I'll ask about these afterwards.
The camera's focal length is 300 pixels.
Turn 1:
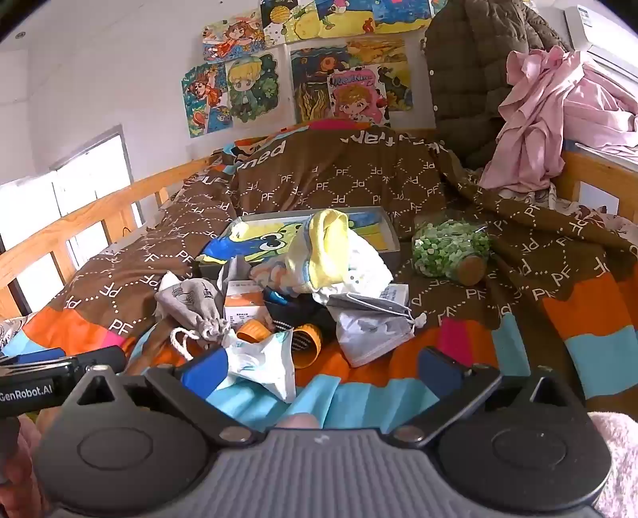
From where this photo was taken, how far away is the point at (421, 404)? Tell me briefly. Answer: Approximately 24.9 cm.
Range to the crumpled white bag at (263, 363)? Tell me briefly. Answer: Depth: 27.4 cm.
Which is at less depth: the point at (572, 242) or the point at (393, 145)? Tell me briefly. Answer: The point at (572, 242).
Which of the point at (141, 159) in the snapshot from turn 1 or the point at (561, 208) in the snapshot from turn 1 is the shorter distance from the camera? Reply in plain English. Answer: Going with the point at (561, 208) in the snapshot from turn 1.
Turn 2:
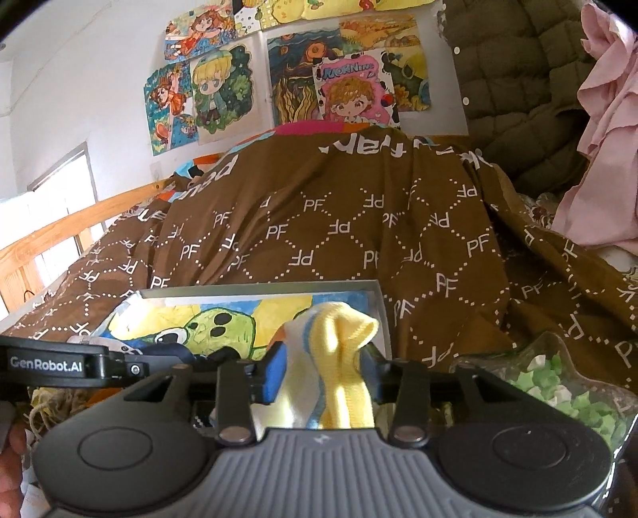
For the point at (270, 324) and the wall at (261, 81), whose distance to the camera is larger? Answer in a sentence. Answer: The wall at (261, 81) lies farther out.
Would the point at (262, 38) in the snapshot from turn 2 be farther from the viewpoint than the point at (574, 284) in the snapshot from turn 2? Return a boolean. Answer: True
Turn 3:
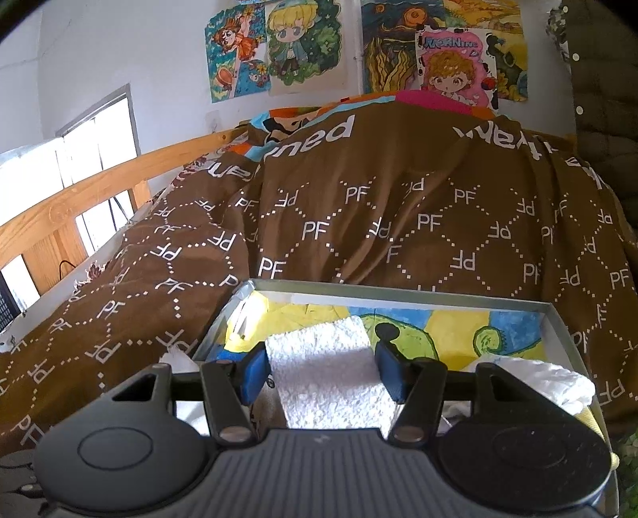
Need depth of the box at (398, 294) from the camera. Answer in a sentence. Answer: The camera is 30.5 cm from the box at (398, 294).
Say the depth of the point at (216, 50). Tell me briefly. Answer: 79.5 cm or so.
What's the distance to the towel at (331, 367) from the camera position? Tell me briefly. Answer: Estimated at 12.8 cm.
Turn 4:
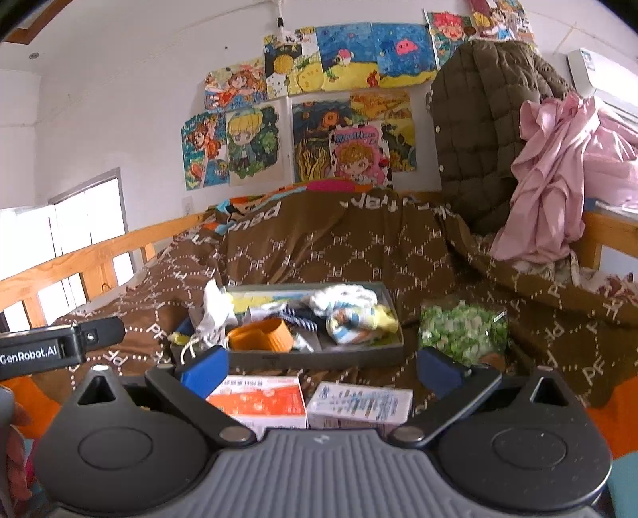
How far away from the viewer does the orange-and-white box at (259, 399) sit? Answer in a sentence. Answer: The camera is 30.0 cm from the orange-and-white box at (259, 399).
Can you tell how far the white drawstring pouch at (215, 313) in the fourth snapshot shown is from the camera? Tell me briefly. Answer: Roughly 42.5 cm.
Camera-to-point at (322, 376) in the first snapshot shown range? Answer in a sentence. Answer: The point at (322, 376) in the first snapshot shown sits about 29.0 cm away.
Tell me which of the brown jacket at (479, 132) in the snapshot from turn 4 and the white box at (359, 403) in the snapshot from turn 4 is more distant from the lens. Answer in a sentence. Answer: That's the brown jacket.
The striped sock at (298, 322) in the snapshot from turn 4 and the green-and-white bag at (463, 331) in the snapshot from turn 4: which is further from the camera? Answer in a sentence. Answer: It would be the striped sock.
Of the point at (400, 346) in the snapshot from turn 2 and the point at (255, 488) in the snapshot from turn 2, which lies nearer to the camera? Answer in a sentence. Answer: The point at (255, 488) in the snapshot from turn 2 is closer to the camera.
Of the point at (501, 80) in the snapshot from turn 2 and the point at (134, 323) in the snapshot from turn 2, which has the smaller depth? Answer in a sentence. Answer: I'd say the point at (134, 323) in the snapshot from turn 2.
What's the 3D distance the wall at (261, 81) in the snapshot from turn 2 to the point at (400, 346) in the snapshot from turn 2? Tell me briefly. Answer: Looks like 99.6 cm.
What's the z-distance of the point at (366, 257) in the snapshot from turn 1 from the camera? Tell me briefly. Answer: Looks like 39.7 cm.
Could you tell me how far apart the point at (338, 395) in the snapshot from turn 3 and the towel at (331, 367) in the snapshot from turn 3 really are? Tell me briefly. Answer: Somewhere around 1.4 cm.
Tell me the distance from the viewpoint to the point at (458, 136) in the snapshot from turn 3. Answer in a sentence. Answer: The depth is 41.2 cm.
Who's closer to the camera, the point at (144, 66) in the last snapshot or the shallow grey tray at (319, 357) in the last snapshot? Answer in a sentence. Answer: It looks like the shallow grey tray at (319, 357) in the last snapshot is nearer.
